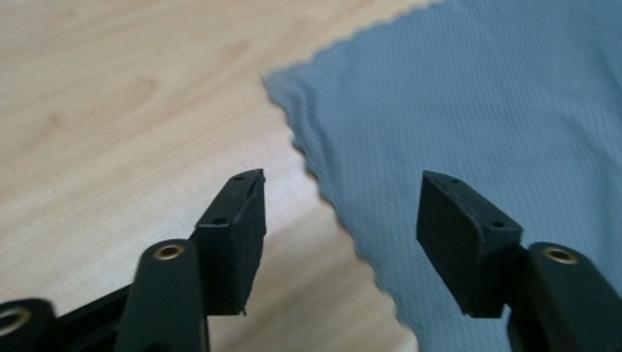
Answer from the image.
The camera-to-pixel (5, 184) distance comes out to 0.123 m.
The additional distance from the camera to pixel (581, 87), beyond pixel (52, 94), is 0.025 m.
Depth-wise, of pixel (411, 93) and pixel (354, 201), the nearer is pixel (354, 201).
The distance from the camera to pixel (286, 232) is 0.123 m.
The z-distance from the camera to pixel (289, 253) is 0.119 m.
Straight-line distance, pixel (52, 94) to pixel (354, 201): 0.142 m.
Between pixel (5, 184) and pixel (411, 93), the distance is 0.177 m.
